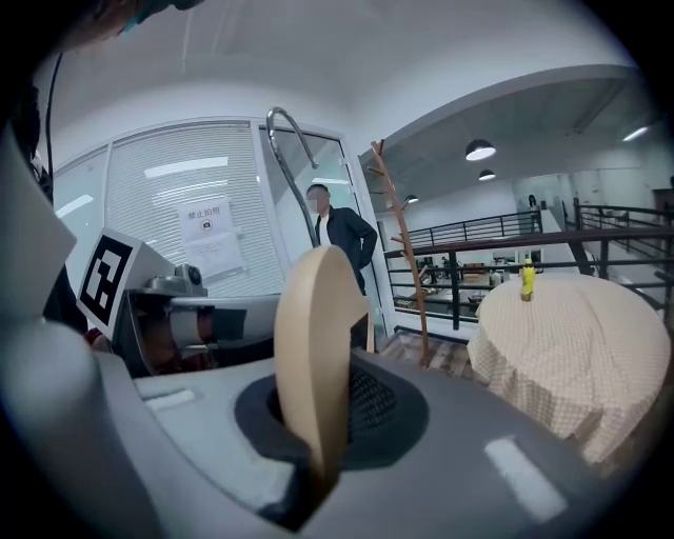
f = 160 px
Give the 3D distance separating pixel (263, 144) and pixel (329, 226). In m, please.
Answer: 0.90 meters.
Give me the direct distance from pixel (298, 245) to pixel (322, 211). In m, please.
Answer: 0.34 meters.
Say whether pixel (322, 211) is located less than 0.8 meters from the camera that shot this. Answer yes or no.
Answer: No.
For the log: distance between pixel (240, 193) and pixel (395, 131) (m)?
Answer: 1.54 meters.
Of pixel (379, 318) and pixel (395, 131), which lies nearer to the camera?
Answer: Pixel (395, 131).
If you measured from the camera, would pixel (298, 245) or pixel (240, 193) be closer?
Answer: Pixel (240, 193).
Range to pixel (329, 226) (m)?
Answer: 1.24 meters.
Find the distance between pixel (263, 144) and the camera. In m, please.
Answer: 1.06 meters.
